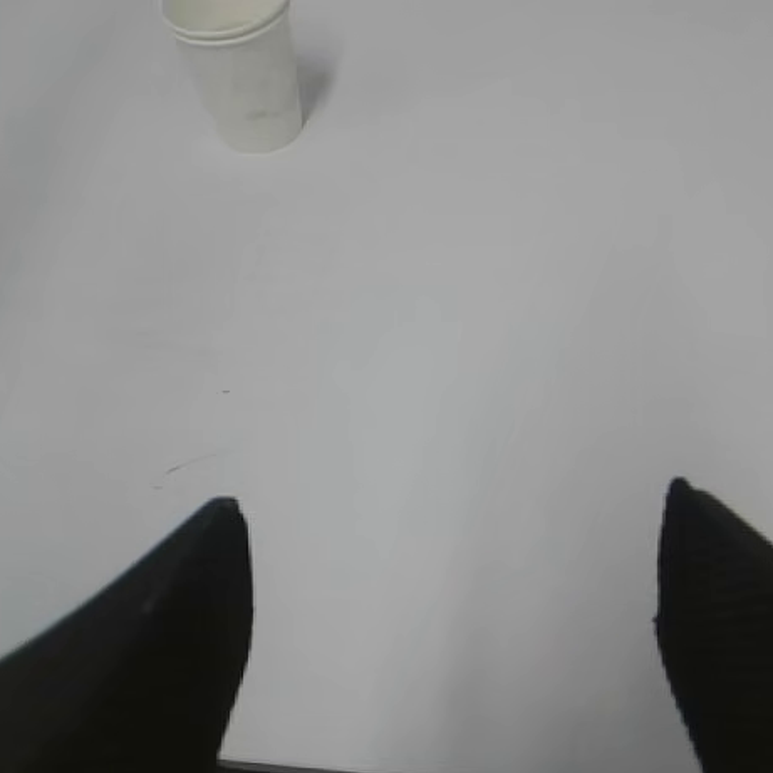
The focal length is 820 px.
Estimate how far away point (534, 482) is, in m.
0.372
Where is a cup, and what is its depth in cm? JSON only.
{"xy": [235, 42], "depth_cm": 44.5}
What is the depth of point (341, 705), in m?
0.320
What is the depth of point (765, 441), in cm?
37.8
